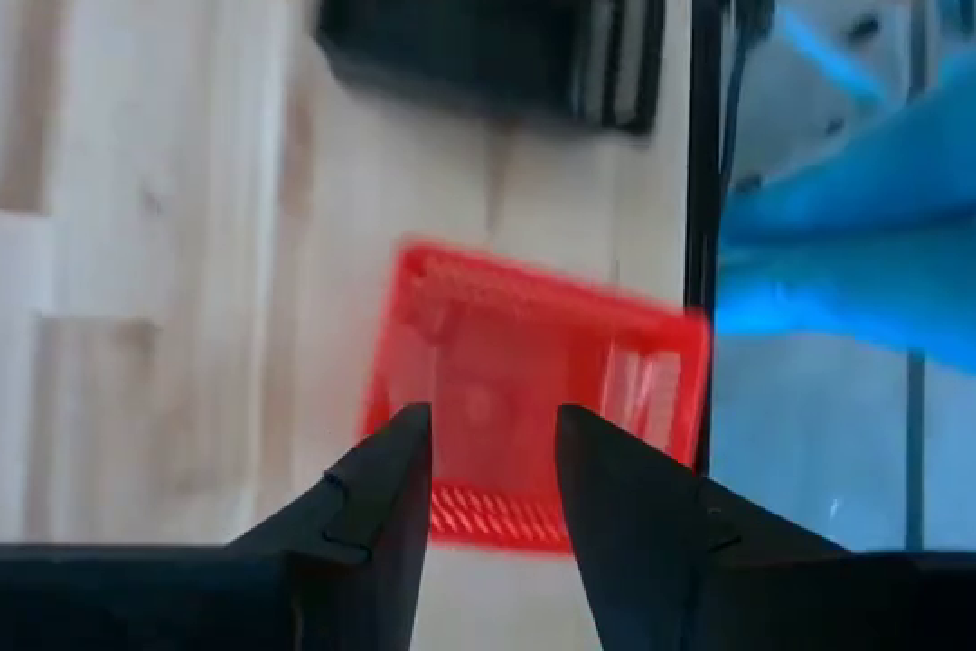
[INFO] forward reach from the gripper tips to the red basket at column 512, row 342: 18 centimeters
[INFO] the red basket left/right of gripper: right
